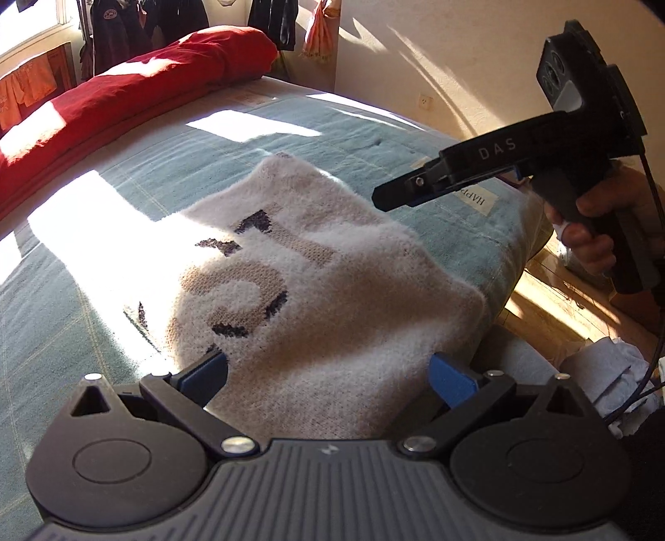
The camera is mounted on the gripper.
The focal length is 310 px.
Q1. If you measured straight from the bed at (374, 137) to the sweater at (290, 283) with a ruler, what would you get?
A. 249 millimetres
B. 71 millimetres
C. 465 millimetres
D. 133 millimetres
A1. C

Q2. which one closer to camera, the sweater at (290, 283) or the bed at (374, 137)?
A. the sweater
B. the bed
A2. A

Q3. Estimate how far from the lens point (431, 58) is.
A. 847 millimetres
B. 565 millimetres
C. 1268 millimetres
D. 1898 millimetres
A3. C

